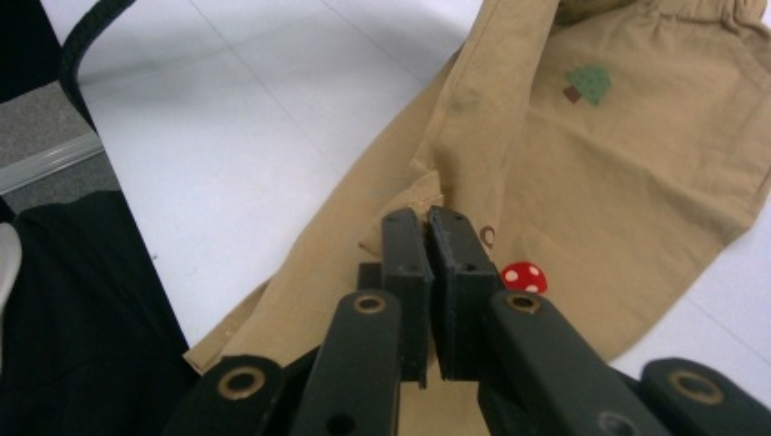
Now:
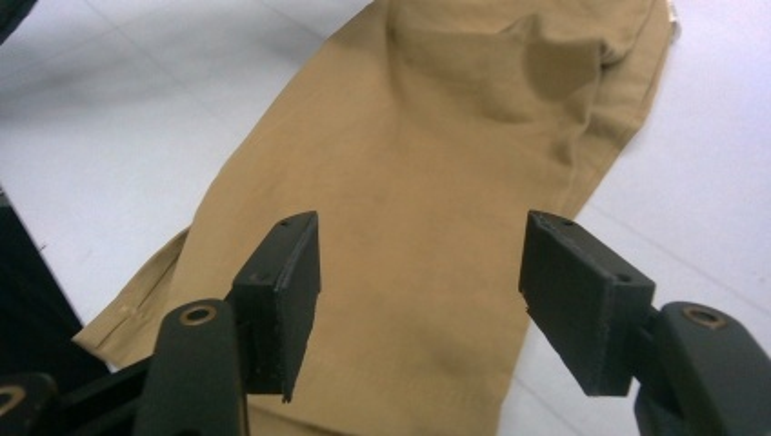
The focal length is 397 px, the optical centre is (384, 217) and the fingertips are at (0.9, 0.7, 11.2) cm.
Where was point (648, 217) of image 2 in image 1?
[752, 324]
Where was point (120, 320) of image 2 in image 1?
[223, 344]
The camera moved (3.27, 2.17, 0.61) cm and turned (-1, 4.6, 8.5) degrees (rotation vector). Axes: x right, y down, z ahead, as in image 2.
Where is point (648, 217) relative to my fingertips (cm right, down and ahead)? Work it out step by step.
Same point in image 1: (752, 324)
Lens distortion: small
Without the rotation = (752, 324) rotated by (1, -4.6, -8.5) degrees = (706, 260)
Disparity in x = 706 - 648 = 58 px
Pixels from centre = 706 - 384 = 322 px
Depth = (focal length · move right - pixels from centre · move ahead) / disparity = (397 · 3.27 - 322 · 0.61) / 58 = (1298.19 - 196.42) / 58 = 1101.77 / 58 = 19.0 cm
Right of the camera = (x - centre x) · depth / focal length = (648 - 384) · 19.0 / 397 = 12.6 cm
Down from the camera = (y - centre y) · depth / focal length = (217 - 217) · 19.0 / 397 = 0.0 cm
Offset = (right, down, depth) - fingertips = (12.6, 0.0, 19.0) - (0.9, 0.7, 11.2) = (11.7, -0.7, 7.8) cm
Between the fingers? no
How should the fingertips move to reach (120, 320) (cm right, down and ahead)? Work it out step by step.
Same point in image 1: (223, 344)
Lens distortion: small
Without the rotation = (223, 344) rotated by (1, -4.6, -8.5) degrees = (207, 366)
Disparity in x = 207 - 120 = 87 px
Pixels from centre = 207 - 384 = -177 px
Depth = (focal length · move right - pixels from centre · move ahead) / disparity = (397 · 3.27 - (-177) · 0.61) / 87 = (1298.19 - (-107.97)) / 87 = 1406.16 / 87 = 16.2 cm
Right of the camera ≈ -10.9 cm
Down from the camera ≈ 4.3 cm
Offset = (right, down, depth) - fingertips = (-10.9, 4.3, 16.2) - (0.9, 0.7, 11.2) = (-11.8, 3.6, 5.0) cm
Between the fingers? no
